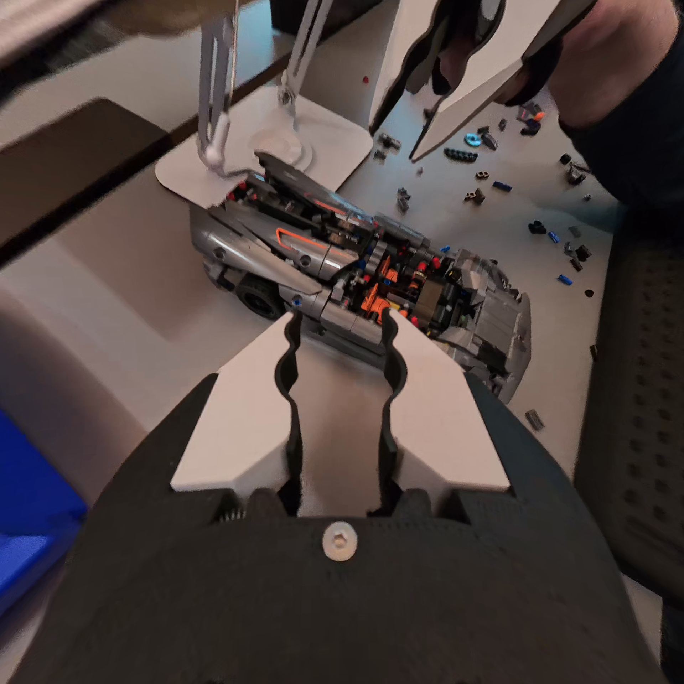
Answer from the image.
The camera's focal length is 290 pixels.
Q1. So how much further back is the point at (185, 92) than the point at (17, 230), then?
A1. 102 mm

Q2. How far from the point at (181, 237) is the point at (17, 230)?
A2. 135 mm

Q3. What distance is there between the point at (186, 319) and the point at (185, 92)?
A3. 317 mm

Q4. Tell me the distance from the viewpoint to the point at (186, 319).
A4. 246 mm

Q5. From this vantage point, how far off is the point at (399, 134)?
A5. 389 mm

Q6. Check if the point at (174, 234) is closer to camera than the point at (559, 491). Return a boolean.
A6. False

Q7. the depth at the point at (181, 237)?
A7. 277 mm

